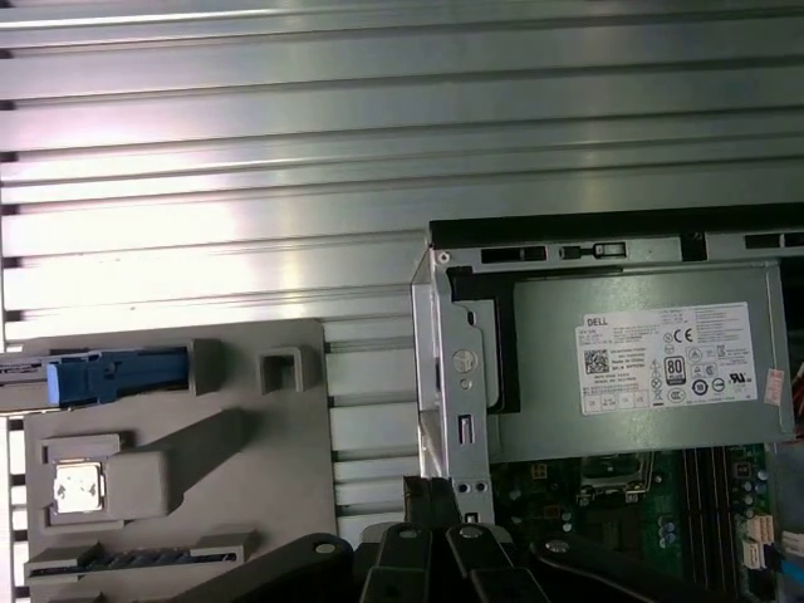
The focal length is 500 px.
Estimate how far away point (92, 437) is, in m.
0.345
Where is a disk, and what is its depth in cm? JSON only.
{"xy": [114, 378], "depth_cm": 24.0}
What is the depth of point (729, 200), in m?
0.381
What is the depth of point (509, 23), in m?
0.384
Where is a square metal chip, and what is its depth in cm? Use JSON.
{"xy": [79, 488], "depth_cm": 34.1}
